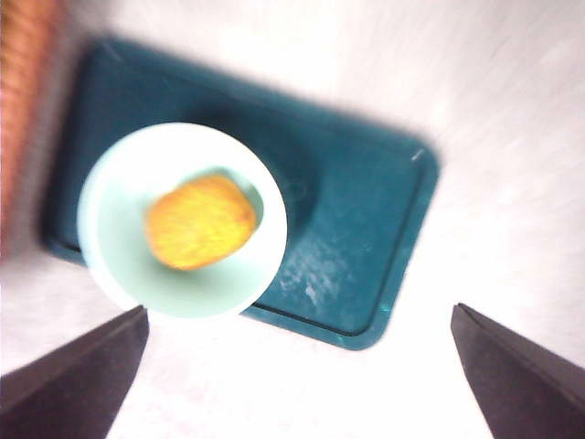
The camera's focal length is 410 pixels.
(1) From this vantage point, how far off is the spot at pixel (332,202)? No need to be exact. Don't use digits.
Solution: Twenty-nine centimetres.
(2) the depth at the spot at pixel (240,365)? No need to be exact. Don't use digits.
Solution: Thirty-one centimetres.
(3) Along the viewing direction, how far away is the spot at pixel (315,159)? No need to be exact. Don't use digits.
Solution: Twenty-nine centimetres.
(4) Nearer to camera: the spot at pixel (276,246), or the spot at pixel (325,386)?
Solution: The spot at pixel (276,246).
